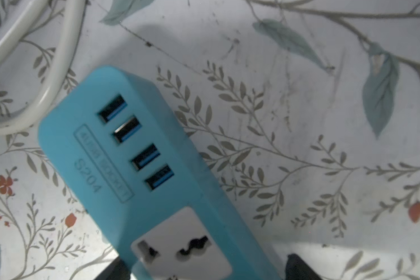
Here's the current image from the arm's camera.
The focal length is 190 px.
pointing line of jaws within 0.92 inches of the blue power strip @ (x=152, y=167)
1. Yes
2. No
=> 2
